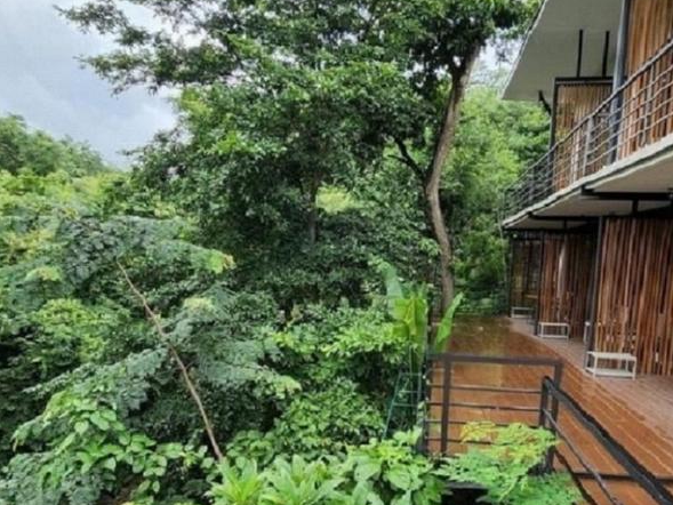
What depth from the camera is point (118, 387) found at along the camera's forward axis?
4522 millimetres

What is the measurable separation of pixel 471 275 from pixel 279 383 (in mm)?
14231

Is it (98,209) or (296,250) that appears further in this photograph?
(296,250)

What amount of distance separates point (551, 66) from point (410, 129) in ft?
15.0

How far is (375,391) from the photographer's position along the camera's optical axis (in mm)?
6857

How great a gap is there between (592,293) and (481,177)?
9.43 meters

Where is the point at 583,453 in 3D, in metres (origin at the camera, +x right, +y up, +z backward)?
(2.20, -1.79, -4.09)

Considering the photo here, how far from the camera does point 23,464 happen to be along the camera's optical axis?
13.7 feet

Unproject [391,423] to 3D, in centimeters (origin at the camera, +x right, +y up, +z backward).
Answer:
(70, -218, -598)

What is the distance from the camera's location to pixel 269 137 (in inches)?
286

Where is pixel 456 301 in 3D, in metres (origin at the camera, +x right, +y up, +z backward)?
(1.62, -0.68, -6.51)

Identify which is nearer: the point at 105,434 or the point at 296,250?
the point at 105,434

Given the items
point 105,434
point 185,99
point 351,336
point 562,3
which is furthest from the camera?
point 562,3

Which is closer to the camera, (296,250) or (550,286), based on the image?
(296,250)

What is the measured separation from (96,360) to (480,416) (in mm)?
4593

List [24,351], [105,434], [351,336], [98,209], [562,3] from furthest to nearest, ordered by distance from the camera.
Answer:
[24,351] > [562,3] > [351,336] > [98,209] > [105,434]

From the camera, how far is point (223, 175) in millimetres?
7321

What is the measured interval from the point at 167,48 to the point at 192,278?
17.8 ft

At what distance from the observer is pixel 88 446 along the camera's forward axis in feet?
13.2

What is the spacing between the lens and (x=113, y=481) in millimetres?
4140

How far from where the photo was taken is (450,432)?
15.0 feet

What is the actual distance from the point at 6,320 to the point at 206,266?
4998mm

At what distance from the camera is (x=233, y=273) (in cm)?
809
